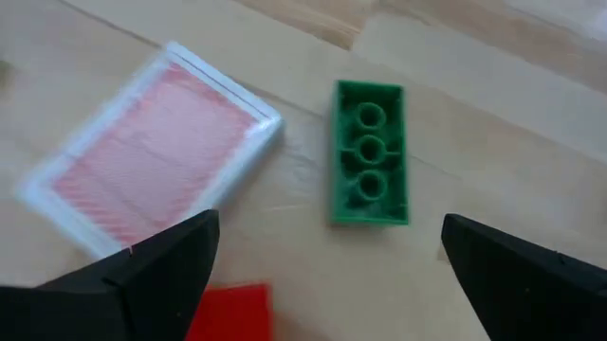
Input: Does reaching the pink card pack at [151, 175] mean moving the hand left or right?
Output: Going by the photo, left.
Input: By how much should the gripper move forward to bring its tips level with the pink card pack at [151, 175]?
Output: Still 2.2 cm.
